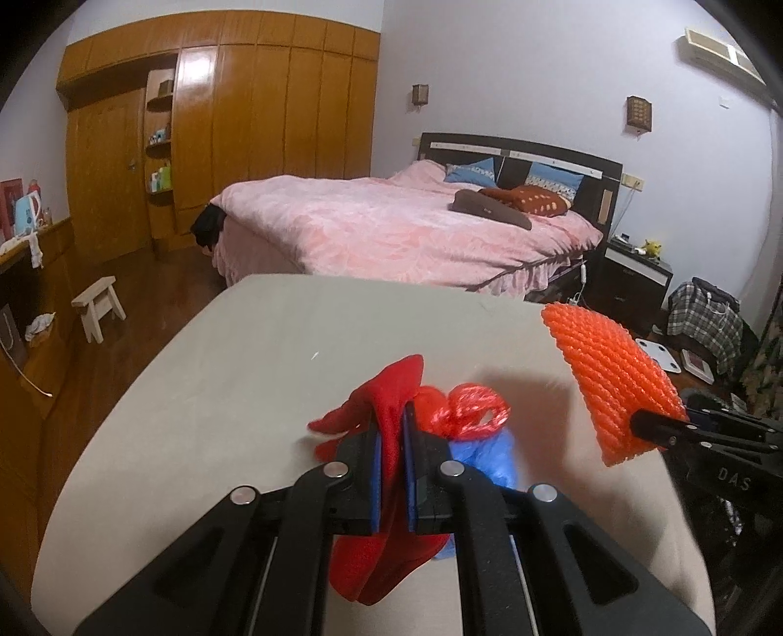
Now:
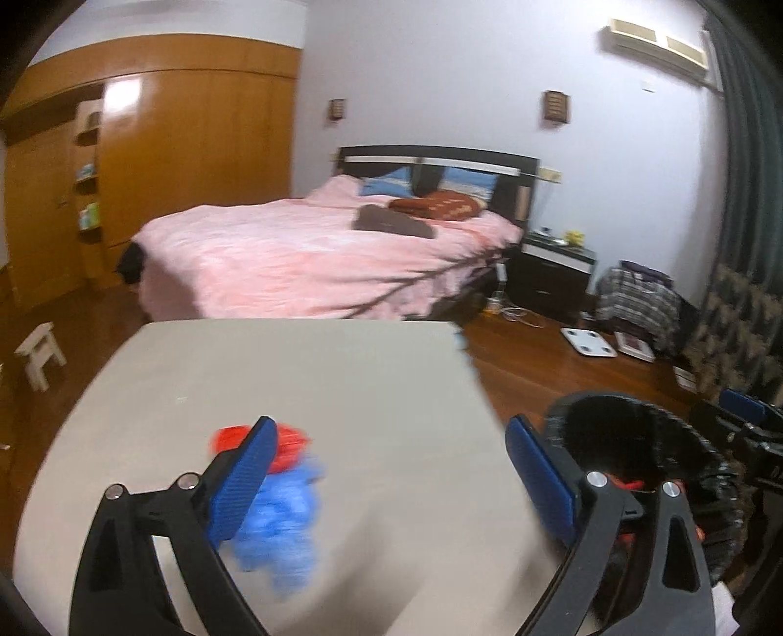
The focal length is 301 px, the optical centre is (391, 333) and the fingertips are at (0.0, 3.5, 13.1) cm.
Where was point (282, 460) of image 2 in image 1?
[482, 427]
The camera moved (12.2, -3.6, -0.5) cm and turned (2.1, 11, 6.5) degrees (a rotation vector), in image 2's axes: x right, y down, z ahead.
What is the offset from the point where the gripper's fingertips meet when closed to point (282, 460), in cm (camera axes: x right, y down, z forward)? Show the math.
Match in image 1: (482, 427)
Lens distortion: too large to triangulate
Estimated depth ≈ 20.9 cm
Right of the camera ≈ -8.5 cm
Down from the camera ≈ 9.9 cm
From the fingertips = (right, down, depth) - fingertips = (-8.5, 9.9, 20.9) - (0.0, 3.5, 13.1) = (-8.5, 6.4, 7.8) cm
Between the fingers? no
